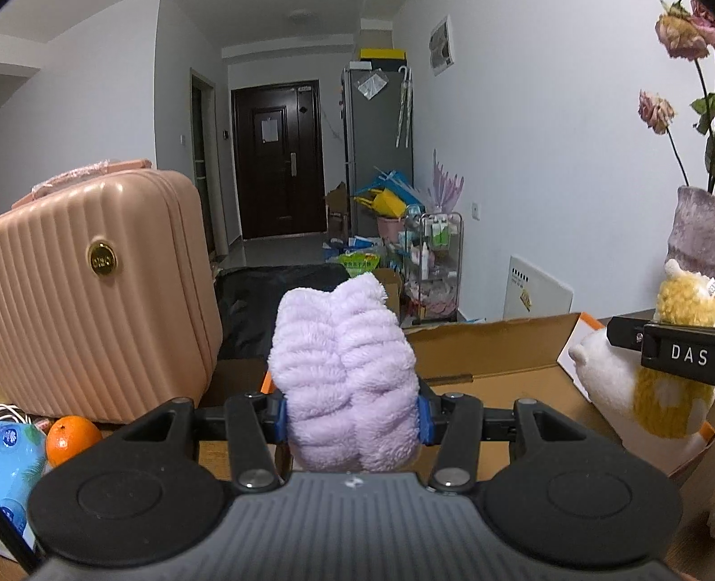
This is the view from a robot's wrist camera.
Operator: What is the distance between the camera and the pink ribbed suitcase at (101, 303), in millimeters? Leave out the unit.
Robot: 210
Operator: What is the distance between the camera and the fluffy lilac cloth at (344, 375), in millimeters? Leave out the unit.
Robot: 120
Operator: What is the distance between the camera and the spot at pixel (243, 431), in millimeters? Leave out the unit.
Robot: 79
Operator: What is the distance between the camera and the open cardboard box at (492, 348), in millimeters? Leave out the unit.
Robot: 331
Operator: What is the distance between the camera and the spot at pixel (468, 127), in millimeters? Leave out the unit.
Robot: 1590
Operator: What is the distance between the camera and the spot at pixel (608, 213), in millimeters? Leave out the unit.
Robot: 740
